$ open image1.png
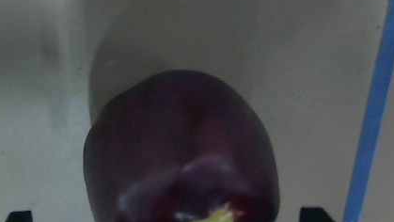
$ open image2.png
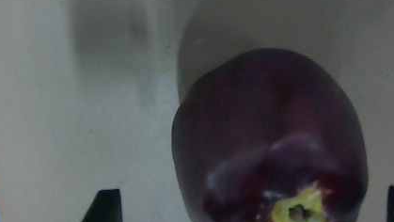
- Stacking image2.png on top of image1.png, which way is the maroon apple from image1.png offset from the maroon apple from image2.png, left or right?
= left
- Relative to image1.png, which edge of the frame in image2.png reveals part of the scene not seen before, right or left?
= left
